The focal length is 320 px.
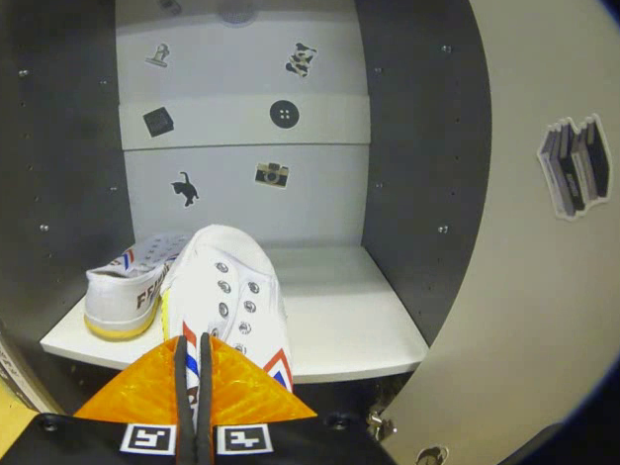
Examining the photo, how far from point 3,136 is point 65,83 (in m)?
0.12

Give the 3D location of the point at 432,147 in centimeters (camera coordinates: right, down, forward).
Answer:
(10.9, -7.6, 25.5)

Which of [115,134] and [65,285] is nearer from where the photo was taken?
[65,285]

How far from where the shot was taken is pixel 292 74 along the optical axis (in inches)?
14.84

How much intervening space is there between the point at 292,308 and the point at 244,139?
0.25 meters

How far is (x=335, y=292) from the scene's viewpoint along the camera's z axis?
34.2 centimetres

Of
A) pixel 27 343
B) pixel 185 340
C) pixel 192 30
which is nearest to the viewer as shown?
pixel 185 340

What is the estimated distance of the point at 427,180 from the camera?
0.27 metres

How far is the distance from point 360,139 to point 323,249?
175 millimetres

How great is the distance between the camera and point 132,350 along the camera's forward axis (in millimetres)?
218

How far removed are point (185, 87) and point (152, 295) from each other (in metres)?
0.31

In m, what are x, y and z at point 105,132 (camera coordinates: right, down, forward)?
(-0.244, -0.143, 0.321)

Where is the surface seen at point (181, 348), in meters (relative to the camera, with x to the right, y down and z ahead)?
(-0.049, 0.057, 0.119)

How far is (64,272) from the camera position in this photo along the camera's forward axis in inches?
9.79

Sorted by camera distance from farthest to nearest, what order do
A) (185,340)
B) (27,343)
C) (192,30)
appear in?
(192,30) > (27,343) > (185,340)

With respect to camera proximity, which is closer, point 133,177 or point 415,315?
point 415,315

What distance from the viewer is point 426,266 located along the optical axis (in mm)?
276

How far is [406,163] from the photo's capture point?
312mm

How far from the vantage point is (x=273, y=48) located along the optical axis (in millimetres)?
361

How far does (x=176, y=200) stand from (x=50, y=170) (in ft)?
0.67

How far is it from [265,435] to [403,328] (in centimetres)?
23.7

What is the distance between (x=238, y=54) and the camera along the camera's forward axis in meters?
0.36

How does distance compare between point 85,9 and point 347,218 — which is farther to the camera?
point 347,218
